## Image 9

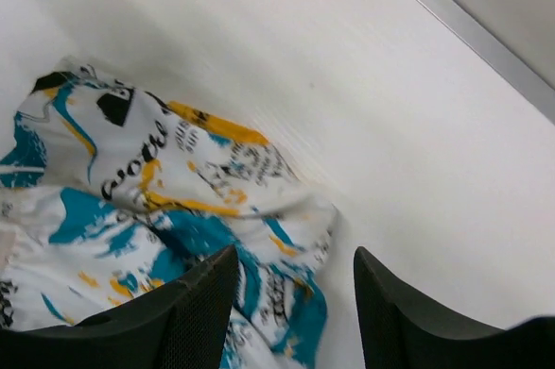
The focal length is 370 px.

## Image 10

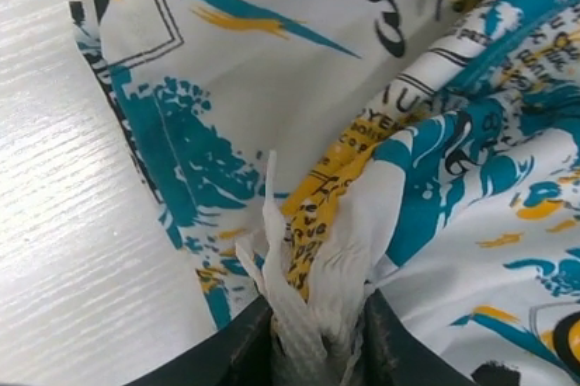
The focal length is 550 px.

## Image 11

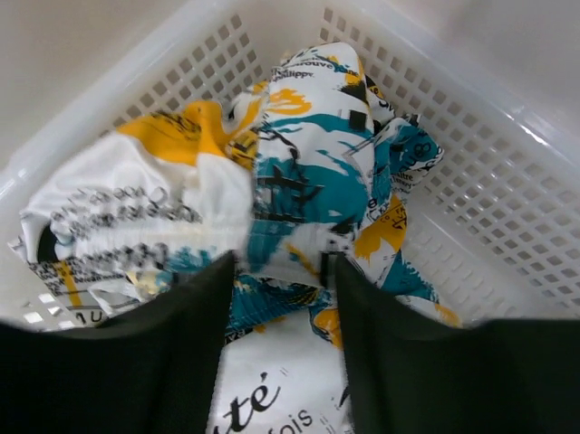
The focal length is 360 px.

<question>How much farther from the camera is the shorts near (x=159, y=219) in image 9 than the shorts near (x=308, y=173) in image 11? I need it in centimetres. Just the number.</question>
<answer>7.7</answer>
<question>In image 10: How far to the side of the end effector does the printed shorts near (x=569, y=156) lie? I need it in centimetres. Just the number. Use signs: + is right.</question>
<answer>+7.6</answer>
